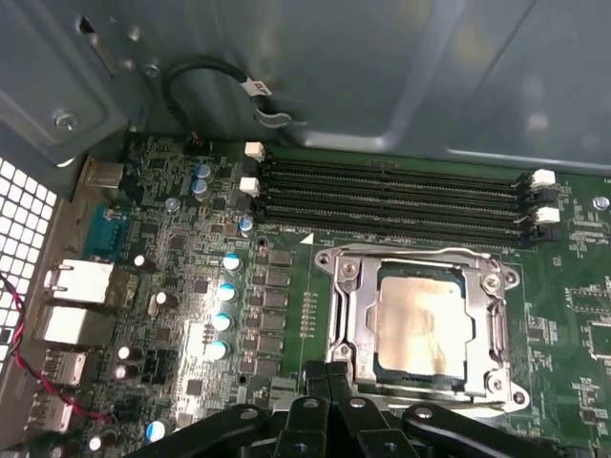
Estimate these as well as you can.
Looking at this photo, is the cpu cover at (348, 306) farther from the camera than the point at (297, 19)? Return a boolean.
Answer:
True
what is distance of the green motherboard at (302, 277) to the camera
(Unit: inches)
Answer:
The green motherboard at (302, 277) appears at a camera distance of 7.4 inches.
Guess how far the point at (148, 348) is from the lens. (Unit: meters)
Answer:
The range from the camera to the point at (148, 348) is 0.176 meters.
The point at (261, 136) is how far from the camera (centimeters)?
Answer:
Measured from the camera, the point at (261, 136) is 20.7 centimeters away.
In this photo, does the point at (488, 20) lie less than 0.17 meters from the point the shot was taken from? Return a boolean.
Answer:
True
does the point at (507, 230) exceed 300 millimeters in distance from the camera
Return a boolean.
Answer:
False
